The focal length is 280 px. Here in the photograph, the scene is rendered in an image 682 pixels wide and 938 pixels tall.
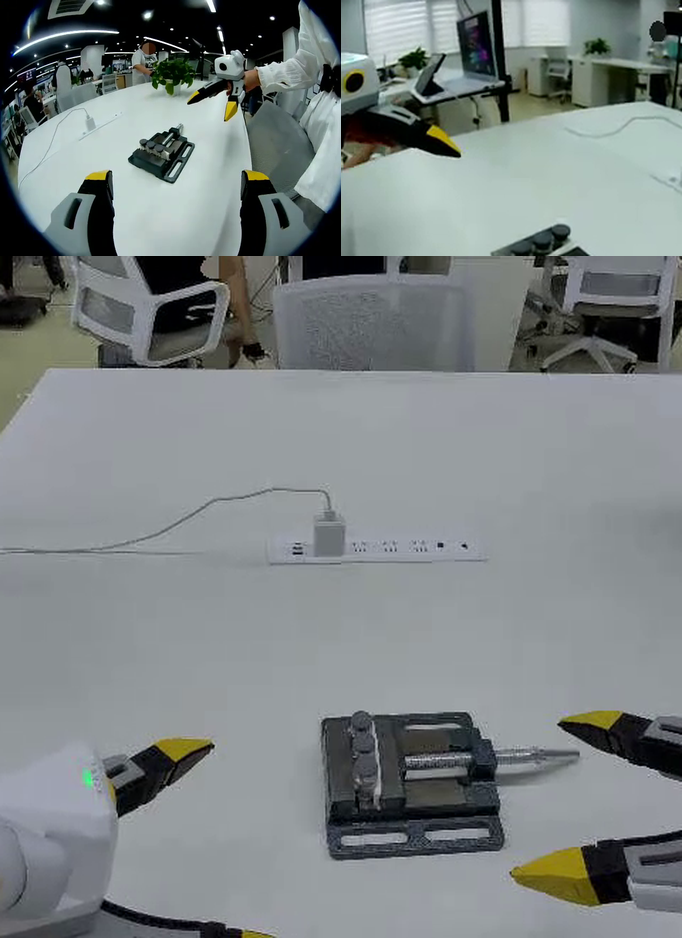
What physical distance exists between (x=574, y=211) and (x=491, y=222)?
123mm

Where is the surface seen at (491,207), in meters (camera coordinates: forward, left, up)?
(0.404, 0.031, -0.119)

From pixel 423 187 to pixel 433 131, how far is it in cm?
20.5

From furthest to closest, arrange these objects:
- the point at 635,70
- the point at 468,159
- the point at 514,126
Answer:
1. the point at 635,70
2. the point at 514,126
3. the point at 468,159

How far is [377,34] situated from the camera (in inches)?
153.59

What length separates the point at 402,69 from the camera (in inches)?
116.88

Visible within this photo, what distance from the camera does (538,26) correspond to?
501.7 centimetres

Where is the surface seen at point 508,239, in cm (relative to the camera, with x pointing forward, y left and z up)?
(33.1, 0.5, -14.2)

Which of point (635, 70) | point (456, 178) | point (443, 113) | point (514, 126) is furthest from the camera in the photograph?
point (635, 70)

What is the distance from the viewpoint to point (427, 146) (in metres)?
0.310

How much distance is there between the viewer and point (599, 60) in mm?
3665

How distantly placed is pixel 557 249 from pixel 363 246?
272 mm

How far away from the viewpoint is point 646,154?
575 millimetres

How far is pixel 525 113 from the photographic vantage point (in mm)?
3858

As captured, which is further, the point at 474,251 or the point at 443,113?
the point at 443,113

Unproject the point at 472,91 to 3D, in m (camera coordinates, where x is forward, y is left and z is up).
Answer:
(0.833, 0.115, 0.113)

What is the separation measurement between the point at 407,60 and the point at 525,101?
7.120 ft

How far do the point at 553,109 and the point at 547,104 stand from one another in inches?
14.07

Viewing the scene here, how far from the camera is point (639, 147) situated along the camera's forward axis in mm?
613

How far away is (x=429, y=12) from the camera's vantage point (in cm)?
423.2

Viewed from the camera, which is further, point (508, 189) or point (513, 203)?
point (508, 189)

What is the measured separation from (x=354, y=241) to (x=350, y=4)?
452.8cm

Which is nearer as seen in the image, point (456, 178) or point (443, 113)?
point (456, 178)
